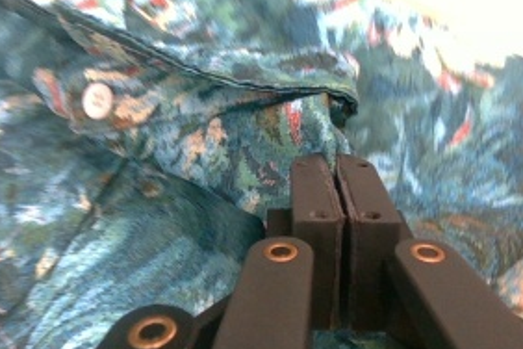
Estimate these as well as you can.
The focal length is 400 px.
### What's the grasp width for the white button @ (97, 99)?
1.2 cm

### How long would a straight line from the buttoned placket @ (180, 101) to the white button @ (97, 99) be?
3.6 cm

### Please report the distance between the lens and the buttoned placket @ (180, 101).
15.2 cm

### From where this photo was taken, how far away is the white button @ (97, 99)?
15.9 cm

